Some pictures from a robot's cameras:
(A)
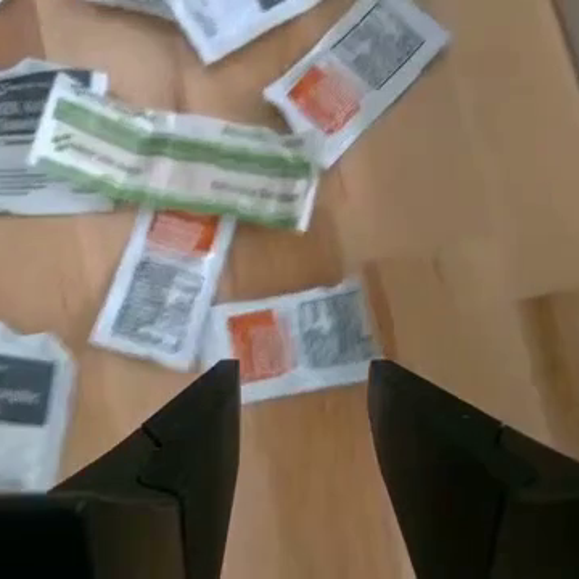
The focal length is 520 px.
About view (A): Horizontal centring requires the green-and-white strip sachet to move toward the right.
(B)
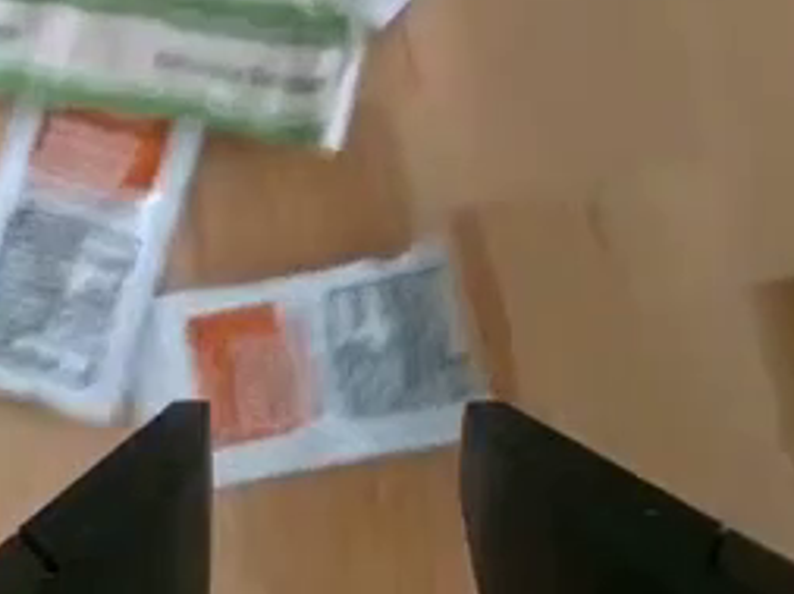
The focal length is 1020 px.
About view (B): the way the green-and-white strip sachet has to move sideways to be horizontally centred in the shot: right.
